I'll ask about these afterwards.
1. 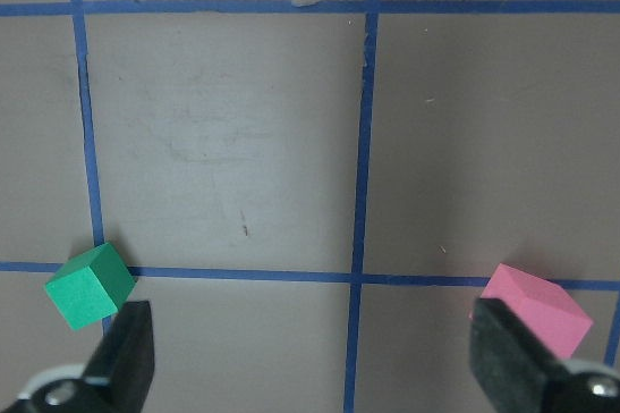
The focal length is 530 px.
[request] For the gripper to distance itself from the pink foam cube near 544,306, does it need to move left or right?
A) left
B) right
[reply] A
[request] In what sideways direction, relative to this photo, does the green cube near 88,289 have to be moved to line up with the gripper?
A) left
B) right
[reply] B
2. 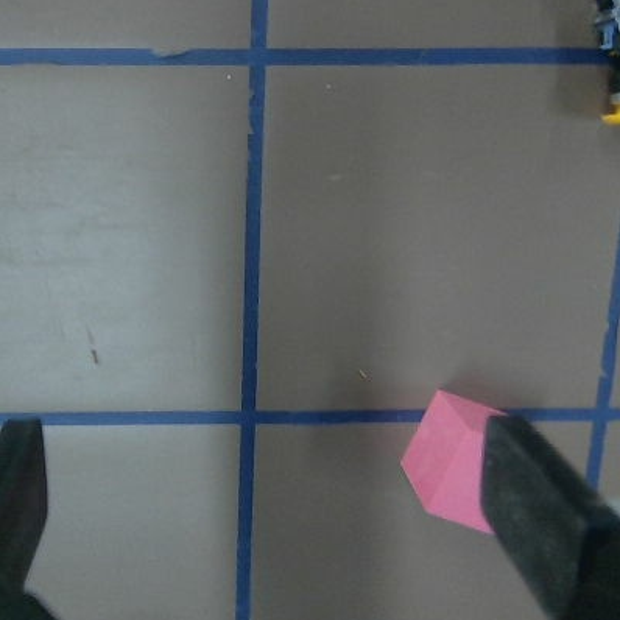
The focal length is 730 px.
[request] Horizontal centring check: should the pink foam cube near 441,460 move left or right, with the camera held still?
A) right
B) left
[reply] B
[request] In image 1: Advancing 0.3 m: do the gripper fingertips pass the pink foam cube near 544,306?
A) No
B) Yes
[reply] B
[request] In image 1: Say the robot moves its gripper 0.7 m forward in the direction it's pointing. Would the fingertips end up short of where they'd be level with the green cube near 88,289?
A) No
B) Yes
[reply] A
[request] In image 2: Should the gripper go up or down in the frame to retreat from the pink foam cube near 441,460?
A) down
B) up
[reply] B
